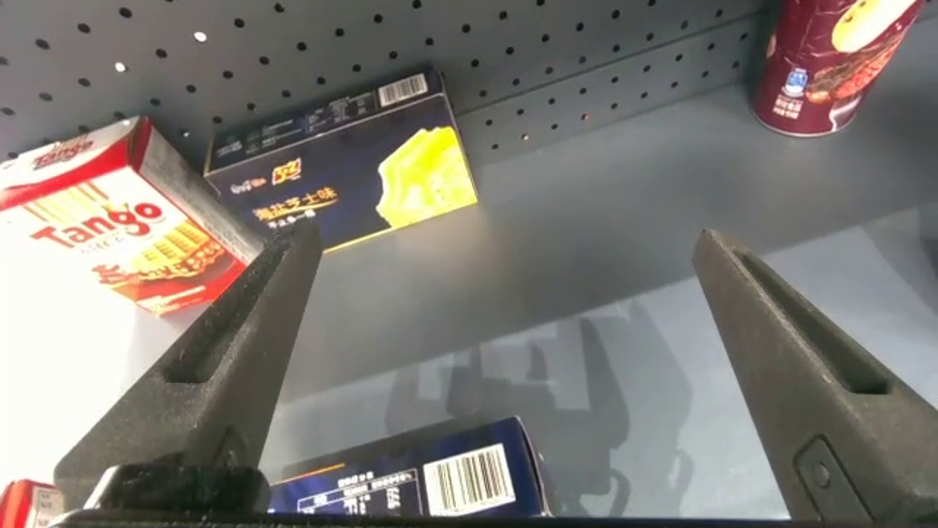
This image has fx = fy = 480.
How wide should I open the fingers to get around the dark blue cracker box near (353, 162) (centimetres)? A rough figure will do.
11 centimetres

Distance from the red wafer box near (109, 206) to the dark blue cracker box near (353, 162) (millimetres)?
145 millimetres

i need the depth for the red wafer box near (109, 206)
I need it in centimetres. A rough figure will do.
28 centimetres

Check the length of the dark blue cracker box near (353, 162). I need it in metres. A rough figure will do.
0.16 metres

